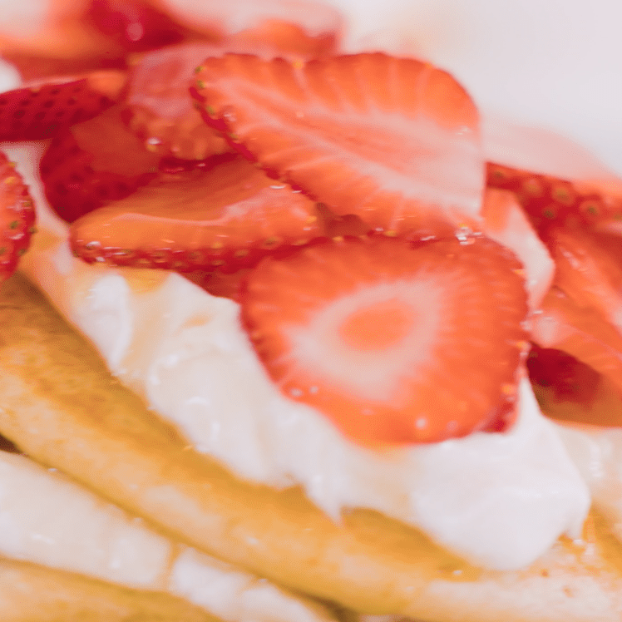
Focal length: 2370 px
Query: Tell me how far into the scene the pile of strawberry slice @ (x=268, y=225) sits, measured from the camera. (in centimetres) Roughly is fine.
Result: 28 centimetres
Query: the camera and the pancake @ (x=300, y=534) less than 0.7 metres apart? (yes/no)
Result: Yes
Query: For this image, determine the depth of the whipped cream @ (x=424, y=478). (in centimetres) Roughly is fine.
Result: 27 centimetres
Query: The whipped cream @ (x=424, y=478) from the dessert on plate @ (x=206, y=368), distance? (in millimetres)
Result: 28 millimetres
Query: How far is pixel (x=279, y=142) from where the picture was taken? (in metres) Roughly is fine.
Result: 0.28 metres
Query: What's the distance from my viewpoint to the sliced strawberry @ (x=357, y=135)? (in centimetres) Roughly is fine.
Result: 28 centimetres
